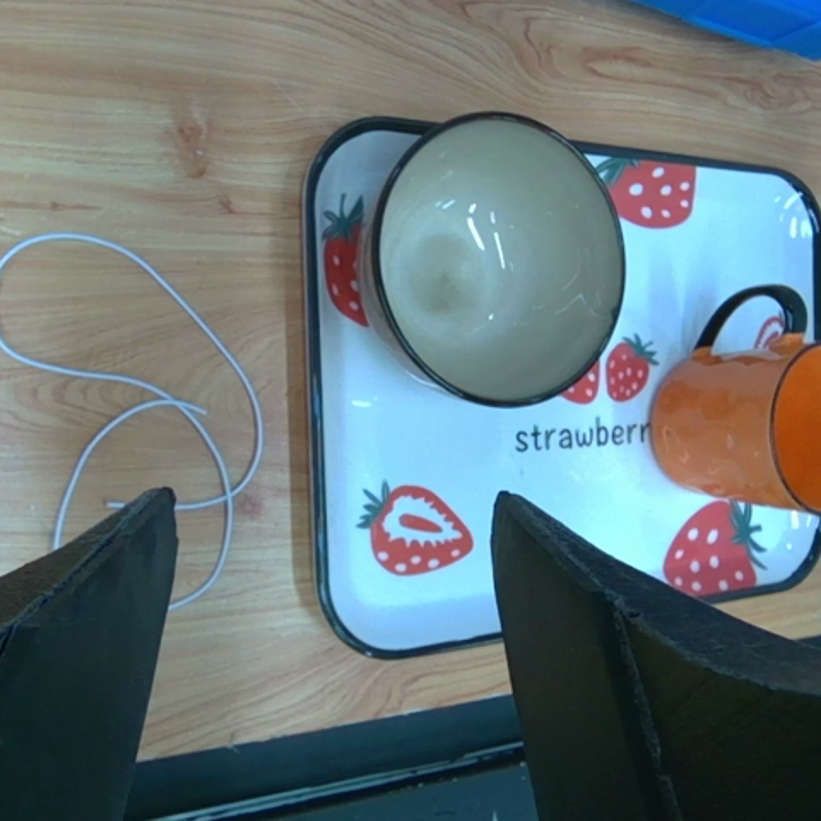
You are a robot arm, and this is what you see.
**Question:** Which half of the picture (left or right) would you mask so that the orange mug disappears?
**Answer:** Right

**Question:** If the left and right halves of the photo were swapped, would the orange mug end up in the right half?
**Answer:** No

